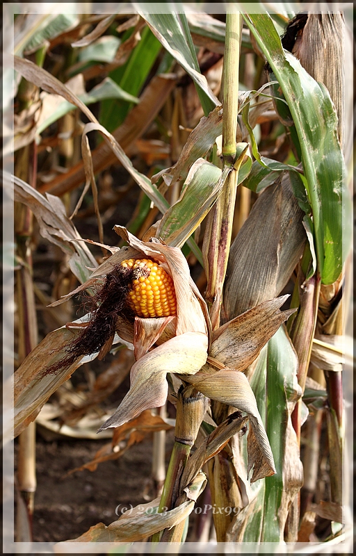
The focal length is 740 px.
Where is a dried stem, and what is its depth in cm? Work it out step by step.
Pixel: (181, 445)
Endpoints: (158, 541), (195, 390)
Apparent size = sqrt((195 - 158)^2 + (541 - 390)^2) = 155 px
Actual size ≈ 11.9 cm
Distance = focal length * actual size / apparent size = 740 * 11.9 / 155 = 56.8 cm
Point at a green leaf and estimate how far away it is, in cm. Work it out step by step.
Pixel: (313, 144)
Endpoints: (265, 13), (338, 276)
Apparent size = sqrt((338 - 265)^2 + (276 - 13)^2) = 273 px
Actual size ≈ 22.9 cm
Distance = focal length * actual size / apparent size = 740 * 22.9 / 273 = 62.1 cm
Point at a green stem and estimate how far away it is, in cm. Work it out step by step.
Pixel: (231, 87)
Endpoints: (228, 165), (233, 13)
Apparent size = sqrt((233 - 228)^2 + (165 - 13)^2) = 152 px
Actual size ≈ 11.6 cm
Distance = focal length * actual size / apparent size = 740 * 11.6 / 152 = 56.5 cm
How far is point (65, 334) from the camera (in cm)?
59.2
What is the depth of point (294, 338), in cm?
66.4
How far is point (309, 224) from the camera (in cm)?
64.0
